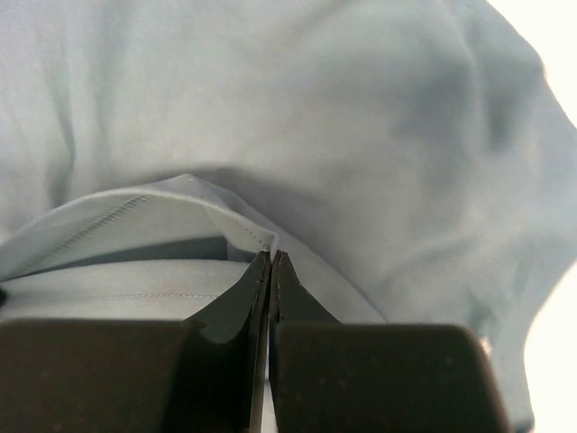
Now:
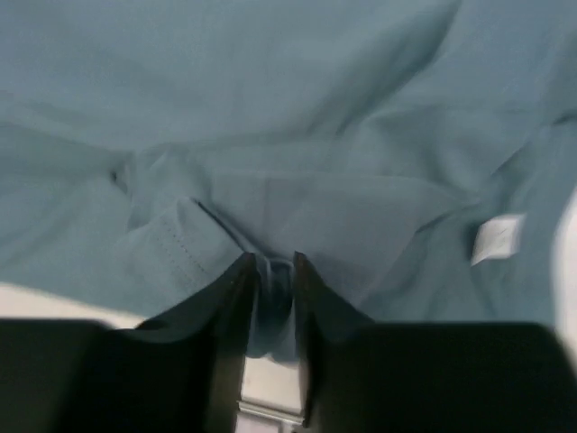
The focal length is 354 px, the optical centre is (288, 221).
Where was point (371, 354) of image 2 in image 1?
on the gripper
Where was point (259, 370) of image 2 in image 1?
out of view
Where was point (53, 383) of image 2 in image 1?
on the gripper
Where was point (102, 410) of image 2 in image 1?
on the gripper
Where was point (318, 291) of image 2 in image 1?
on the gripper
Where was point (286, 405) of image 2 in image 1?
out of view
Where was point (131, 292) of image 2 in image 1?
out of view
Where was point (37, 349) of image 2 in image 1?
on the gripper
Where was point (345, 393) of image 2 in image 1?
on the gripper
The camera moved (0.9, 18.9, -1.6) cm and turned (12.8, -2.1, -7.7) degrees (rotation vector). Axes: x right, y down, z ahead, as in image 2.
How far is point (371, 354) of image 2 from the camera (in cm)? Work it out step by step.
Same point in image 1: it moves with the camera, so can't triangulate
Estimated depth ≈ 3.7 cm
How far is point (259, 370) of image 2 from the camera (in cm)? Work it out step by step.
Same point in image 1: out of view, so can't triangulate
Estimated depth ≈ 27.3 cm
